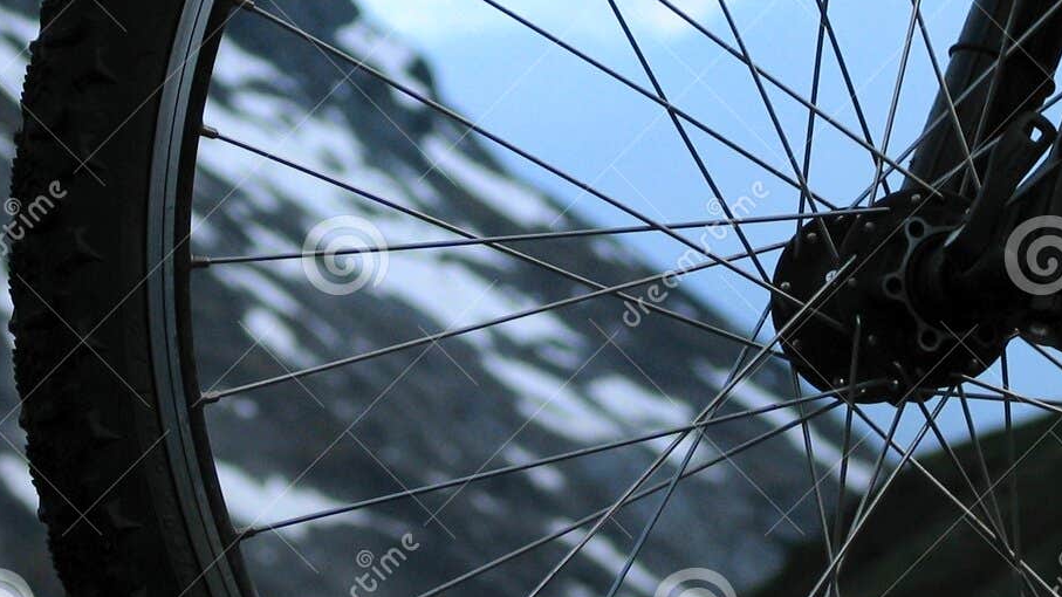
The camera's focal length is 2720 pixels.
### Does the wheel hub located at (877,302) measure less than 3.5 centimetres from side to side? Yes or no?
no

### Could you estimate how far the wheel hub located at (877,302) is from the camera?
Looks like 102.0 centimetres.

